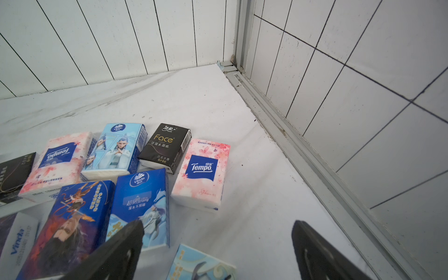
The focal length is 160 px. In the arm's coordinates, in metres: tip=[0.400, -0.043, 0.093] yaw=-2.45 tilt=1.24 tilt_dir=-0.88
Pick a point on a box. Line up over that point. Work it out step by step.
Box: pixel (140, 201)
Spot straight below the gripper: (217, 256)
Error right in the image ~ -0.074 m
Error up in the image ~ 0.036 m
Image right, in the arm's axes = (cos(yaw), sin(yaw)) = (cos(-2.45), sin(-2.45)) = (-0.770, -0.638)
Image up, in the arm's axes = (-sin(yaw), cos(yaw)) = (0.638, -0.770)
Move = error right * image right + error up * image up = -0.074 * (-0.770, -0.638) + 0.036 * (0.638, -0.770) = (0.080, 0.019) m
Target = tip + move = (0.400, -0.043) + (0.080, 0.019) = (0.480, -0.024) m
Distance to move = sqrt(0.080**2 + 0.019**2) = 0.082 m
Lined up before the move (within 0.02 m)? 0.082 >= 0.02, so no
